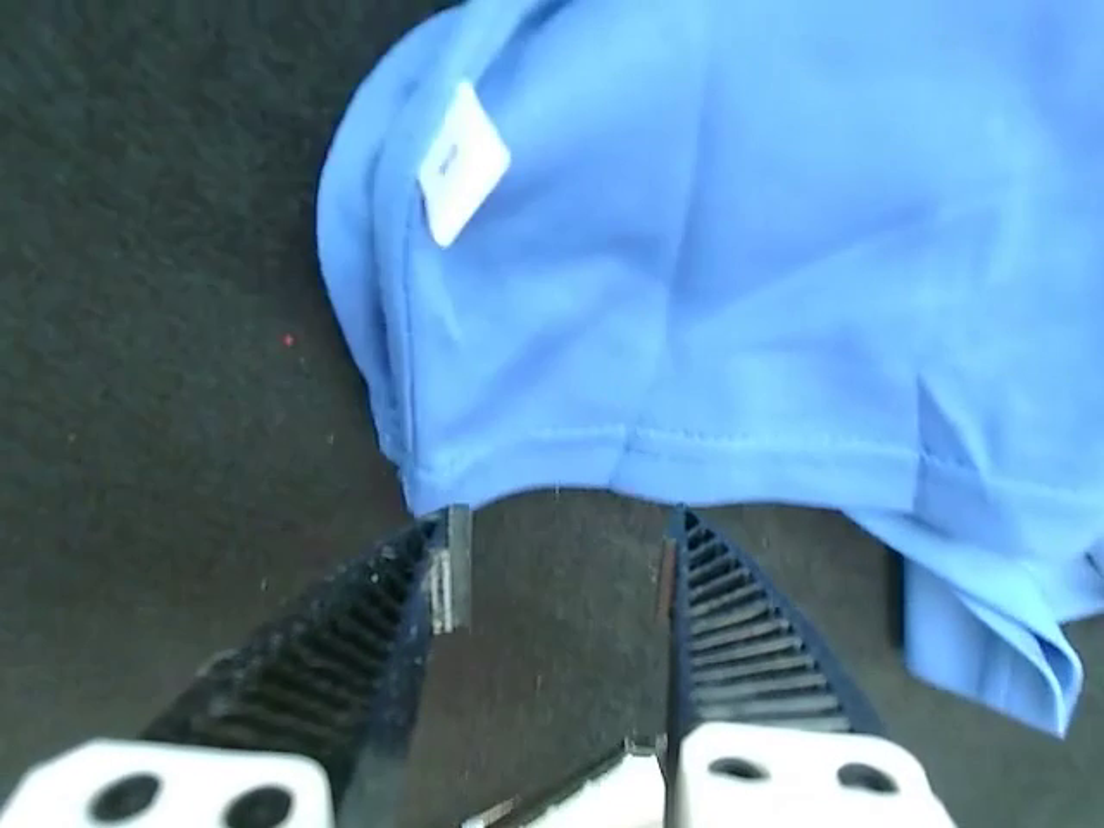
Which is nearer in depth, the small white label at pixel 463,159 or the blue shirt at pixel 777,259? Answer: the small white label
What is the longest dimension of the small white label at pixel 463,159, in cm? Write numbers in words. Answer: two centimetres
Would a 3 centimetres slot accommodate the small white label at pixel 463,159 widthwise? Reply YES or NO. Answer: YES
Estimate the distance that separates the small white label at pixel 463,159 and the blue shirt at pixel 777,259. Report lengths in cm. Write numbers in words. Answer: seven centimetres
